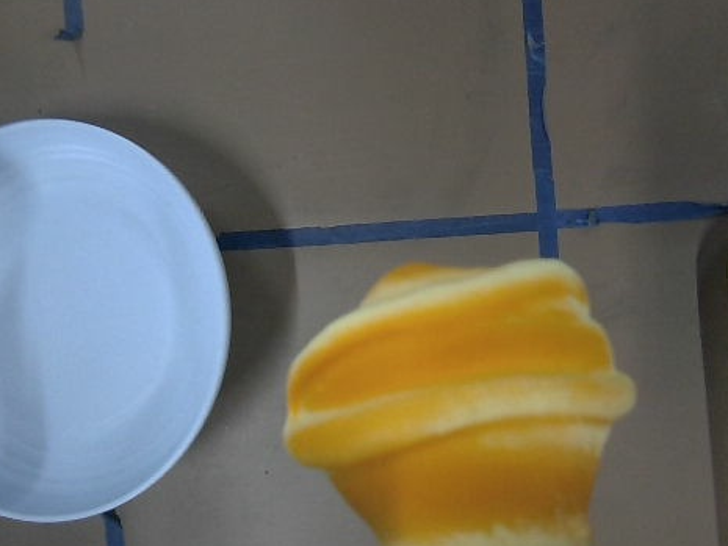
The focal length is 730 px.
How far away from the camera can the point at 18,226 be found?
0.399m

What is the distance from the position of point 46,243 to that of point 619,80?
1.037ft

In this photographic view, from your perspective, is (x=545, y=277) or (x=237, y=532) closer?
(x=545, y=277)

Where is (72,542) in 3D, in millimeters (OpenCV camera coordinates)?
(-162, 150, 414)

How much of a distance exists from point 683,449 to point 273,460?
0.718 ft

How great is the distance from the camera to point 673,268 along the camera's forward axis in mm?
374

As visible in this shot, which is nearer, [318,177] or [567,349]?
[567,349]

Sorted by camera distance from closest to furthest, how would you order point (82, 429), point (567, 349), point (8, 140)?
1. point (567, 349)
2. point (8, 140)
3. point (82, 429)

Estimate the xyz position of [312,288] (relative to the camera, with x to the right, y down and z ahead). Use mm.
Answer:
(-28, 8, 392)

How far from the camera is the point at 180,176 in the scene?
0.396 m

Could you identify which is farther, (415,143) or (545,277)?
(415,143)

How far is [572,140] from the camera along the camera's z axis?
0.375 metres

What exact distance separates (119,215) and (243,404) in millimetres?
121

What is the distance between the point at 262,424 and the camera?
399mm

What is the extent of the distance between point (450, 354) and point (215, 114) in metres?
0.309

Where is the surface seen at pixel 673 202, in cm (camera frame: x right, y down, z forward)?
(16.1, -3.7, 37.2)

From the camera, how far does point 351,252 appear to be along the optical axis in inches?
15.30

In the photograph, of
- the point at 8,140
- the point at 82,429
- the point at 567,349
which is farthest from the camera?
the point at 82,429

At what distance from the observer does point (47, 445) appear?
0.403 m

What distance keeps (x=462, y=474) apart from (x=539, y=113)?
300 mm

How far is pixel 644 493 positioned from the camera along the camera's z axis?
38.2 centimetres

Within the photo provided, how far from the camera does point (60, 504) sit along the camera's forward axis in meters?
0.389

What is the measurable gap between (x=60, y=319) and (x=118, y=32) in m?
0.158
